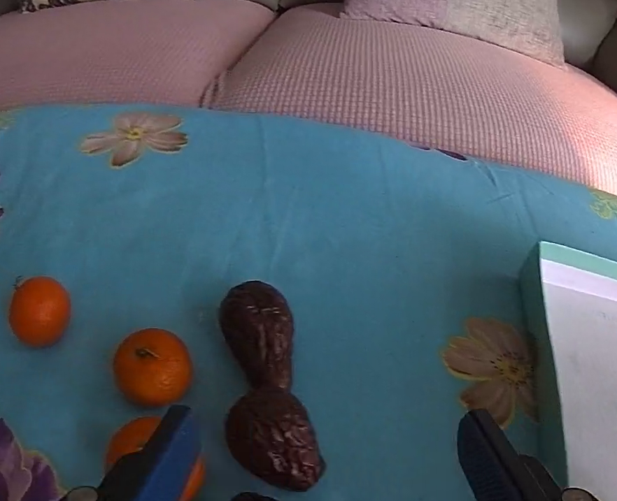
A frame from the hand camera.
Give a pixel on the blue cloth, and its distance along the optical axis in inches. x=317, y=194, 11 inches
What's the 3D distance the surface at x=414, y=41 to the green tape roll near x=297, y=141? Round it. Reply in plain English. I can't see the green tape roll here.
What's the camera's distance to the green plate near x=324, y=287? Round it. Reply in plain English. I don't see a green plate.
